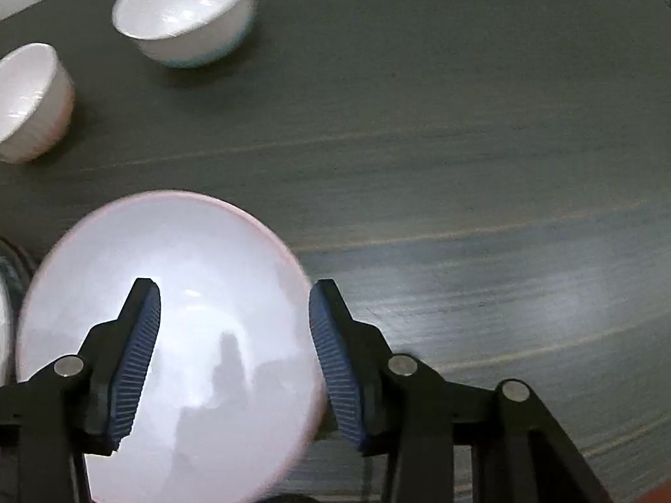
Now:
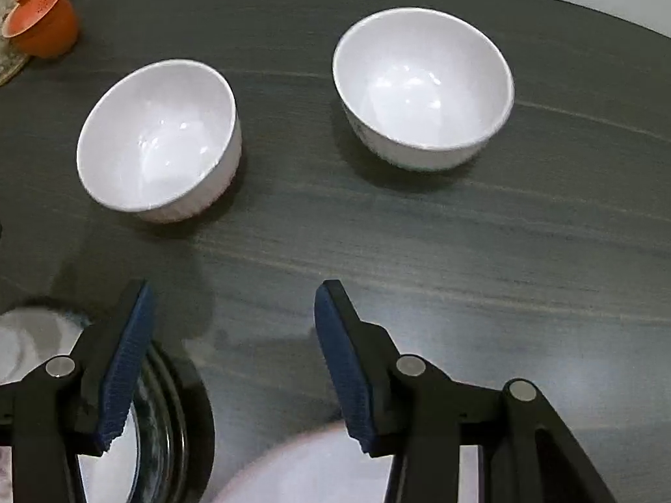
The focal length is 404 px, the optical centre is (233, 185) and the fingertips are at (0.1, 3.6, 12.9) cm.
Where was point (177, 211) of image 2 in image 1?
[29, 142]
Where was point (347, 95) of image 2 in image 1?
[128, 28]
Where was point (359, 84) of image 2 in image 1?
[147, 20]
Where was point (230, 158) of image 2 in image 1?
[56, 96]
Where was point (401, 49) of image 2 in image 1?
out of view
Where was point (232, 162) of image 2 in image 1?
[60, 99]
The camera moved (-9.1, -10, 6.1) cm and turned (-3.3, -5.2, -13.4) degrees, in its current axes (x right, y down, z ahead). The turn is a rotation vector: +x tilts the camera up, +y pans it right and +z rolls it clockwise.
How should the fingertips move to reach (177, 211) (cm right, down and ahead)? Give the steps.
Same point in image 1: (29, 142)
Lens distortion: too large to triangulate
Depth by eye: about 23.7 cm
Right of the camera = (x - centre x) * depth / focal length = (177 - 233) * 23.7 / 404 = -3.3 cm
Down from the camera = (y - centre y) * depth / focal length = (211 - 185) * 23.7 / 404 = 1.5 cm
Offset = (right, down, depth) - fingertips = (-3.3, 1.5, 23.7) - (0.1, 3.6, 12.9) = (-3.4, -2.1, 10.8) cm
If I closed now, would that point be between the fingertips? no
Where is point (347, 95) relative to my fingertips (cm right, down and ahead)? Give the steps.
Same point in image 1: (128, 28)
Lens distortion: too large to triangulate
Depth by eye: about 23.6 cm
Right of the camera: about 7.0 cm
Down from the camera: about -5.5 cm
Offset = (right, down, depth) - fingertips = (7.0, -5.5, 23.6) - (0.1, 3.6, 12.9) = (6.9, -9.1, 10.7) cm
If I closed now, would that point be between the fingertips? no
